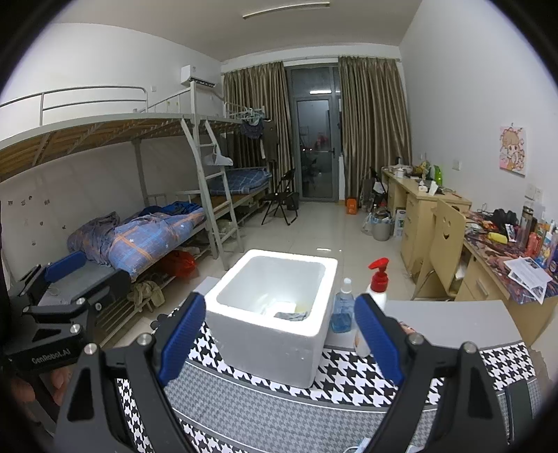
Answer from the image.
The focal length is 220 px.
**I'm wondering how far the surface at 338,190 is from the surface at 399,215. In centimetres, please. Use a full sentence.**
The surface at 399,215 and the surface at 338,190 are 165.9 cm apart.

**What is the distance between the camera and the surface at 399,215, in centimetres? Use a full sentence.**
From the viewpoint of this photo, the surface at 399,215 is 221.8 cm away.

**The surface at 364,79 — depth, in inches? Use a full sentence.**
Looking through the camera, the surface at 364,79 is about 102.2 in away.

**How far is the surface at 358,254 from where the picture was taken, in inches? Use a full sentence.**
The surface at 358,254 sits 83.9 in from the camera.

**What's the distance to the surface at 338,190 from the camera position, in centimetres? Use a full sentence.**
From where the picture was taken, the surface at 338,190 is about 372.9 cm away.

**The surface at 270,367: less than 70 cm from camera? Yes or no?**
yes

